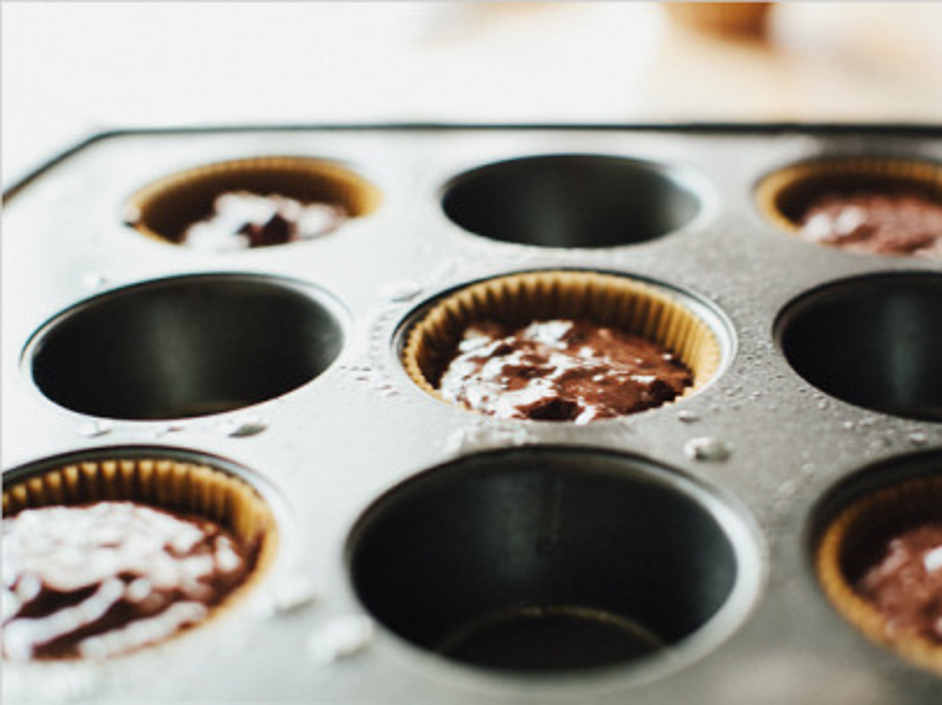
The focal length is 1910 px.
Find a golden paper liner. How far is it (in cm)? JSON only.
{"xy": [560, 304], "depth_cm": 41.6}
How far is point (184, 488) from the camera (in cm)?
35.1
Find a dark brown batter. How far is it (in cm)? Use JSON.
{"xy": [560, 372], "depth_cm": 39.5}
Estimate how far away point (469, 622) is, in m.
0.364
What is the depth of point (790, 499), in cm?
33.6
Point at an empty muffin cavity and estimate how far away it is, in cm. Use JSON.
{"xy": [548, 560], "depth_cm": 36.0}
